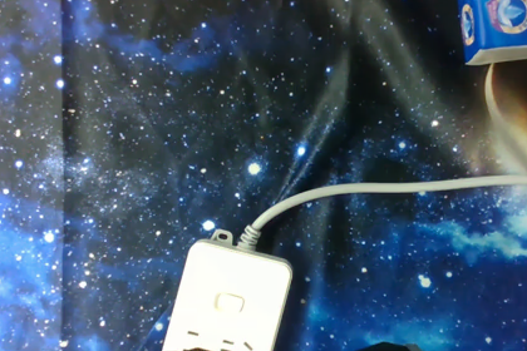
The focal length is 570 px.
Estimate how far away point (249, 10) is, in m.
0.418
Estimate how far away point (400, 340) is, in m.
0.419
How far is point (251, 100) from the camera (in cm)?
41.8
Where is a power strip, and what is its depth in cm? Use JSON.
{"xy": [237, 280], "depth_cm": 39.3}
